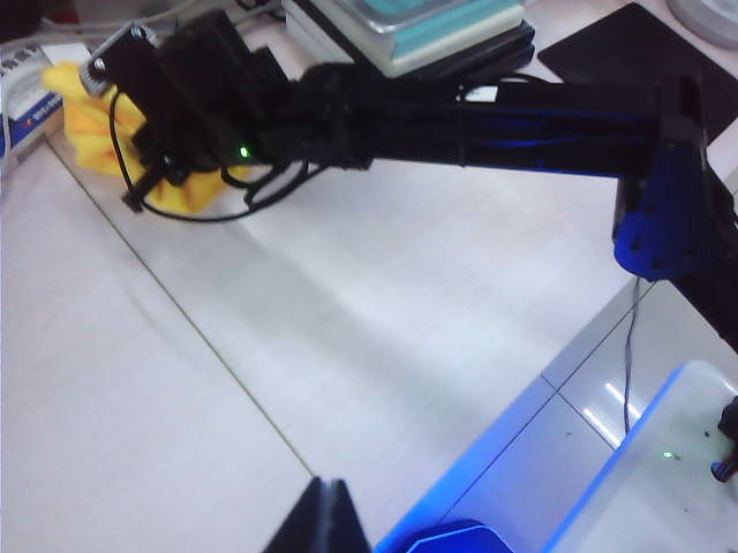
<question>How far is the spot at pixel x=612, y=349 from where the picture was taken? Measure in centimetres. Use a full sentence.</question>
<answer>Relative to the camera, the spot at pixel x=612, y=349 sits at a depth of 155.2 centimetres.</answer>
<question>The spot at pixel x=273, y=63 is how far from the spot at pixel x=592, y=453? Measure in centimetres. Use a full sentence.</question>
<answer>In the real scene, the spot at pixel x=592, y=453 and the spot at pixel x=273, y=63 are separated by 134.0 centimetres, point to point.</answer>
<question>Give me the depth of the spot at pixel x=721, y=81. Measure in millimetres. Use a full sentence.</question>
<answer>Along the camera's viewing axis, the spot at pixel x=721, y=81 is 858 millimetres out.</answer>
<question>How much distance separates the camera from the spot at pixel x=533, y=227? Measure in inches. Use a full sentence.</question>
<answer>The estimated depth of the spot at pixel x=533, y=227 from the camera is 24.6 inches.</answer>
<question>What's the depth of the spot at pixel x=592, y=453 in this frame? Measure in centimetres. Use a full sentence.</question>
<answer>In camera coordinates, the spot at pixel x=592, y=453 has a depth of 138.8 centimetres.</answer>
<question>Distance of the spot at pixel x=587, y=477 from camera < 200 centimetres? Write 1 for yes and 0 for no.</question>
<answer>1</answer>
